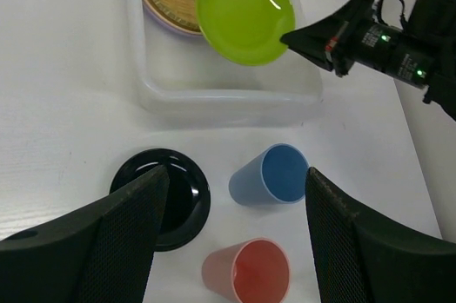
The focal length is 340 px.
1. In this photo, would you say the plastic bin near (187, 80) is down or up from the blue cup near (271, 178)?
Up
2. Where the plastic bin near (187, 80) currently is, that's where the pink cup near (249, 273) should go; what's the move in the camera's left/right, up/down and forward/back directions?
Left by 0.107 metres, up by 0.298 metres, forward by 0.095 metres
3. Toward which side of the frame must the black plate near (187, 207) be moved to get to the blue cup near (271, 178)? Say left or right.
Right
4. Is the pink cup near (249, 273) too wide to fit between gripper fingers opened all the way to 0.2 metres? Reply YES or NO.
NO
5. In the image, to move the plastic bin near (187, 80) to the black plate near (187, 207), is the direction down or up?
Down
